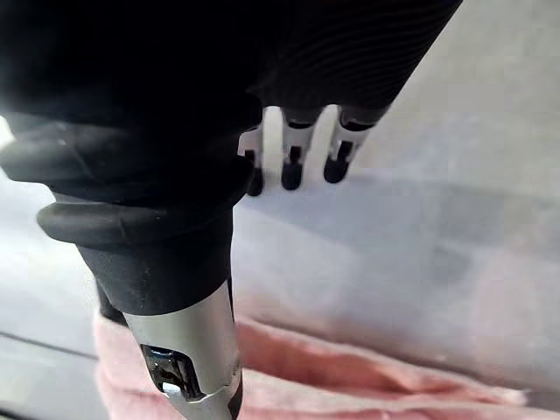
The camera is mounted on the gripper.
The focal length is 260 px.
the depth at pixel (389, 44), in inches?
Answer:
2.5in.
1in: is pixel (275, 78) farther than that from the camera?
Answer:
Yes
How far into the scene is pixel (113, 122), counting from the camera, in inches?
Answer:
1.7in or so.
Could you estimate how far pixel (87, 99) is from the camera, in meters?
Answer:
Its depth is about 0.041m.
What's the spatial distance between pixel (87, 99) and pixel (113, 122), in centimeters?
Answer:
~0.5cm
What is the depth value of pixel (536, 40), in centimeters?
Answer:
Depth: 12.9cm.
